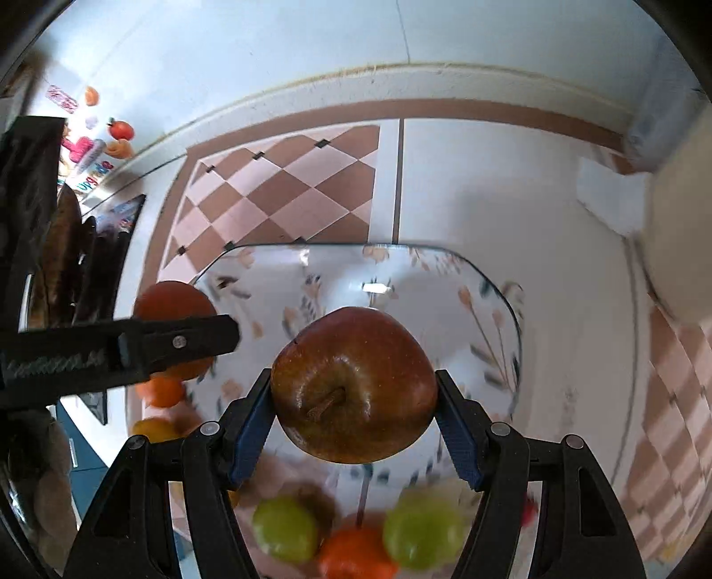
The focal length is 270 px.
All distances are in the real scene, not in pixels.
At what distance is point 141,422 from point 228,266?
191 millimetres

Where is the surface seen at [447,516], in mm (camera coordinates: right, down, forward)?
(59, 136, 128)

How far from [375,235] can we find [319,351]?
152mm

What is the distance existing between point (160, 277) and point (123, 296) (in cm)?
11.2

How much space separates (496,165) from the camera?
203mm

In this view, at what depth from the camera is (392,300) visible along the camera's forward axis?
19.6 cm

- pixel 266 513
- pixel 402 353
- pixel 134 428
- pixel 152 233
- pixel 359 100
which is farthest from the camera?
pixel 152 233

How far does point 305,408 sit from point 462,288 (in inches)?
5.17

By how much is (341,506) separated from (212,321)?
0.18 m

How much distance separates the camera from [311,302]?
0.21 m

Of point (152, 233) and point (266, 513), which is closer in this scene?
point (266, 513)

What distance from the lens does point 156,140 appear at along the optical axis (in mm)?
312

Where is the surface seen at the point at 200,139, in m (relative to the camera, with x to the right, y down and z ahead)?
(-0.234, -0.246, 0.313)

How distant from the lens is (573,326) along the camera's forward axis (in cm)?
16.2

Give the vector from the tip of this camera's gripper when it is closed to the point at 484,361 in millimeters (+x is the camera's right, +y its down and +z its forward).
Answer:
(85, 3, 35)

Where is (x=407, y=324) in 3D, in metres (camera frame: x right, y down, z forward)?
(0.037, 0.015, 0.191)

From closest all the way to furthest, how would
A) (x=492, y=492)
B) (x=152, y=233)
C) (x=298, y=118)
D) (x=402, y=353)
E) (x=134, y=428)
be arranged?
1. (x=492, y=492)
2. (x=402, y=353)
3. (x=134, y=428)
4. (x=298, y=118)
5. (x=152, y=233)

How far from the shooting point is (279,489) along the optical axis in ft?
0.64

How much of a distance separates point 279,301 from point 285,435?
11.2cm

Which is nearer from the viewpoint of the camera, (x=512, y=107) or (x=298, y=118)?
(x=512, y=107)

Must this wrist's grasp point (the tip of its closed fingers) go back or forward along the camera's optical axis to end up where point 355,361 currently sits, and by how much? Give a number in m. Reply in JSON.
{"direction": "back", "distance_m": 0.045}

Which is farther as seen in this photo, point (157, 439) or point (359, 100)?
point (359, 100)

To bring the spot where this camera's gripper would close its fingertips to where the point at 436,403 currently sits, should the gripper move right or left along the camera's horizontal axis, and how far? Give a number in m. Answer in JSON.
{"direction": "right", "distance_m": 0.029}

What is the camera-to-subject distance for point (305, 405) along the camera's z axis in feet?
0.28

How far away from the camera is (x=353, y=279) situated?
0.20 m

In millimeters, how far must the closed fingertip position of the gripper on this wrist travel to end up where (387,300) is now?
81

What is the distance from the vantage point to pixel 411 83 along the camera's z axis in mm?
219
